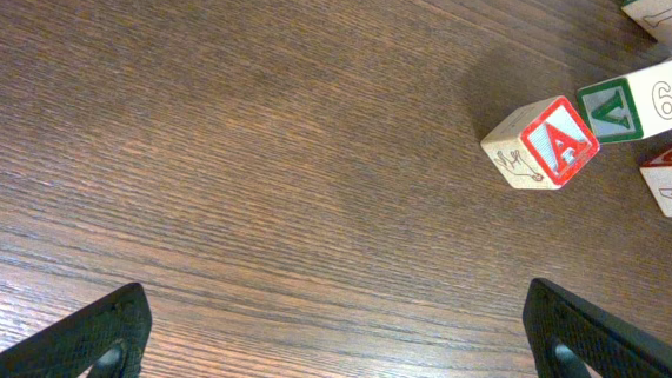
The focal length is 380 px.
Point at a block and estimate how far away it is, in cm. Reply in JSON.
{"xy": [541, 144], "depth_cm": 16.0}
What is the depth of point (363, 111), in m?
0.179
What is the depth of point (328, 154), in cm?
17.5
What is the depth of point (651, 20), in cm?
19.9
